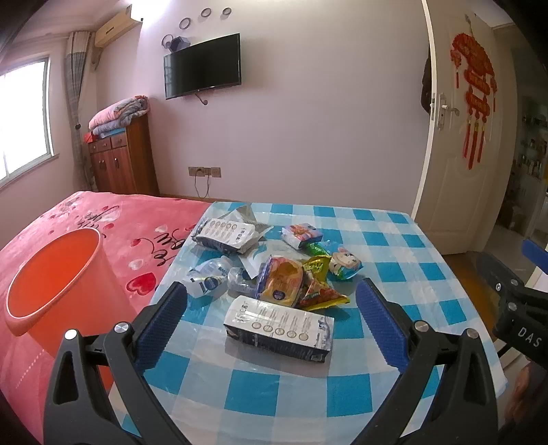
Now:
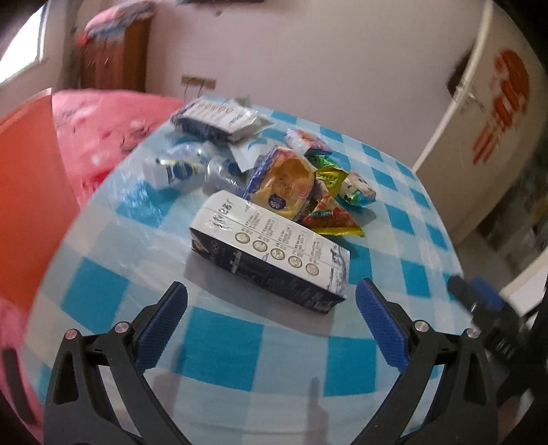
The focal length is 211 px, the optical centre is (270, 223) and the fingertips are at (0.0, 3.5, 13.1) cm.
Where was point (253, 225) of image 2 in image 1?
[262, 316]
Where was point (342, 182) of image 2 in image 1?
[329, 263]
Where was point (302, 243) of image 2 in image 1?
[296, 321]
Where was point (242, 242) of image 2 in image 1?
[256, 328]
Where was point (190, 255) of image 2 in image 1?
[227, 339]
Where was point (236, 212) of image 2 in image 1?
[251, 309]
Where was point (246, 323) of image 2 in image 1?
[268, 375]
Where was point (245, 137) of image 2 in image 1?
[250, 248]
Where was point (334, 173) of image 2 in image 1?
[320, 260]
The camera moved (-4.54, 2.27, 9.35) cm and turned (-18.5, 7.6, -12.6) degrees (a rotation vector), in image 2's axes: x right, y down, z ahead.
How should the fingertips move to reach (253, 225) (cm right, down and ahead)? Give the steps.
Same point in image 1: (262, 316)
Lens distortion: too large to triangulate
Depth ~ 16.5 cm
Right of the camera = (x - centre x) * depth / focal length = (253 - 270) * 16.5 / 211 = -1.3 cm
Down from the camera = (y - centre y) * depth / focal length = (225 - 223) * 16.5 / 211 = 0.2 cm
Offset = (right, down, depth) - fingertips = (-1.3, 0.2, 16.5) - (0.0, 3.5, 13.1) = (-1.3, -3.3, 3.4) cm
Between the fingers? no
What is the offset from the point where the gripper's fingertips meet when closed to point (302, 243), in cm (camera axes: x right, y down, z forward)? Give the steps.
Same point in image 1: (296, 321)
Lens distortion: small
Without the rotation = (296, 321) rotated by (18.5, -7.6, 12.6) degrees = (254, 247)
Disparity in x = 254 - 302 = -48 px
Pixels from centre = 254 - 270 = -16 px
Depth = (focal length * move right - pixels from centre * move ahead) / disparity = (211 * (-4.54) - (-16) * 9.35) / (-48) = (-957.94 - (-149.6)) / (-48) = -808.34 / (-48) = 16.8 cm
Right of the camera = (x - centre x) * depth / focal length = (302 - 270) * 16.8 / 211 = 2.5 cm
Down from the camera = (y - centre y) * depth / focal length = (243 - 223) * 16.8 / 211 = 1.6 cm
Offset = (right, down, depth) - fingertips = (2.5, 1.6, 16.8) - (0.0, 3.5, 13.1) = (2.5, -1.9, 3.7) cm
Between the fingers? no
